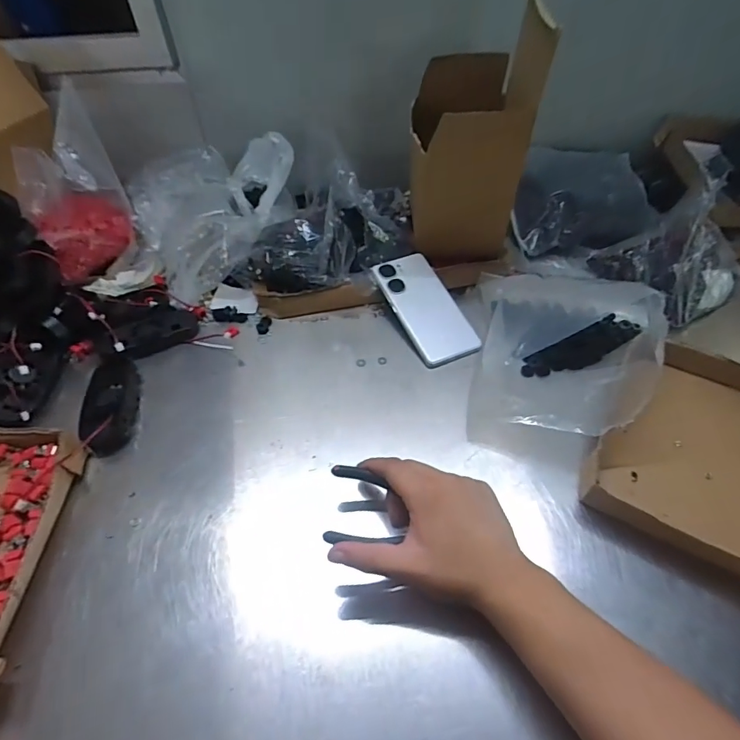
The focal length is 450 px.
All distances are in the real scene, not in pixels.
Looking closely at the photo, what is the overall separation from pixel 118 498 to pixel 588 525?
42.8cm

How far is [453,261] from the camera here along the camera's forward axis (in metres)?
0.65

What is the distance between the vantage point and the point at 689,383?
1.619ft

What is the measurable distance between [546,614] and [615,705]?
0.06 metres

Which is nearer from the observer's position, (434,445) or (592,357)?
(434,445)

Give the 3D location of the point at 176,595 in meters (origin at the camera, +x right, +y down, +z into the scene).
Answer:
(-0.155, 0.181, 0.364)

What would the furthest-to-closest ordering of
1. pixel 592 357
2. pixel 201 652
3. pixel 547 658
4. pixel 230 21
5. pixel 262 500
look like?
pixel 230 21
pixel 592 357
pixel 262 500
pixel 201 652
pixel 547 658

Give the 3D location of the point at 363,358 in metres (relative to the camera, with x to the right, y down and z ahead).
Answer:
(-0.008, -0.014, 0.539)

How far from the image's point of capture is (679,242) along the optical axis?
0.54 meters

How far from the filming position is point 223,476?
43.5cm

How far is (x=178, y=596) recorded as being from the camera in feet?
1.19

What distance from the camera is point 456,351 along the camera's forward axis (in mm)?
526

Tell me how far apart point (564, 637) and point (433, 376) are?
293 millimetres

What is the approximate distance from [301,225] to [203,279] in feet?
0.51

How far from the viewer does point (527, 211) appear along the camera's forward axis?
0.68 metres

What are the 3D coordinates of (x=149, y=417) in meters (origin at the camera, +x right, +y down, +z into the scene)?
(-0.237, 0.051, 0.489)

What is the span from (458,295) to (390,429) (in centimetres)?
25.2

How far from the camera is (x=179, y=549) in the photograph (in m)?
0.39

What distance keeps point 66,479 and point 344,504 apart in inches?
10.14

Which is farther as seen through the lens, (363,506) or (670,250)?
(670,250)

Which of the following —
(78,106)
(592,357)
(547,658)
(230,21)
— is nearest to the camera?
(547,658)

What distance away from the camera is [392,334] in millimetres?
574

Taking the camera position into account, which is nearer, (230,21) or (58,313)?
(58,313)
